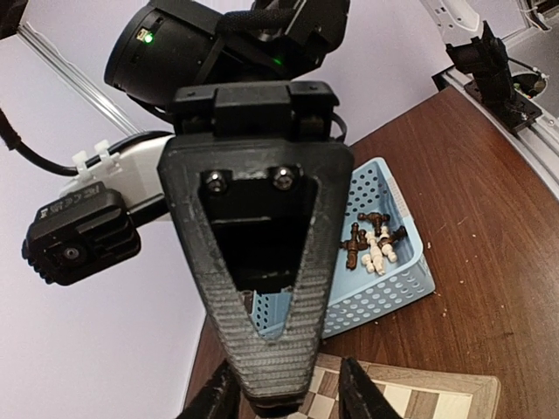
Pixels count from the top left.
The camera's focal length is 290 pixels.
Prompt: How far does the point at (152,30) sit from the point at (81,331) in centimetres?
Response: around 55.2 cm

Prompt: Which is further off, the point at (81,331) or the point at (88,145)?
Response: the point at (88,145)

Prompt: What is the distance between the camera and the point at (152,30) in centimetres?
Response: around 12.9 cm

